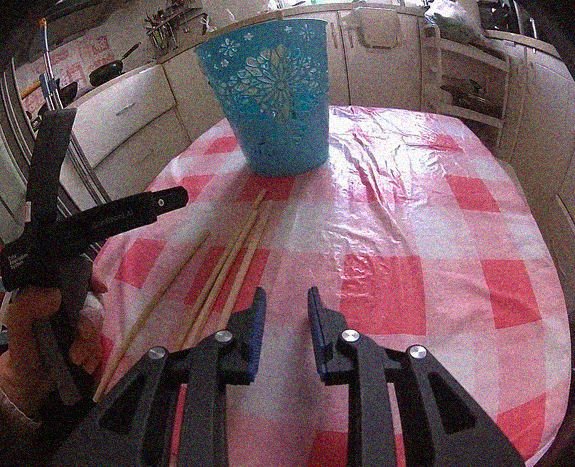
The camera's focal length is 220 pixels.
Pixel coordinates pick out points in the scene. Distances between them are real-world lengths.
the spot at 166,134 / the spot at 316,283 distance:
1.501 meters
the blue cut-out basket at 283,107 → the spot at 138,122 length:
1.265 meters
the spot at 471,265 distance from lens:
0.120 meters
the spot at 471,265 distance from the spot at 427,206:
0.067 meters
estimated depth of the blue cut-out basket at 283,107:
0.168 meters
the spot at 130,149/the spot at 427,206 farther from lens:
the spot at 130,149
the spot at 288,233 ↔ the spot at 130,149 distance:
1.274 meters
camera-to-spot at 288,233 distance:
0.176 meters
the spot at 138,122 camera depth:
0.916 meters
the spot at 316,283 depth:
0.142 meters
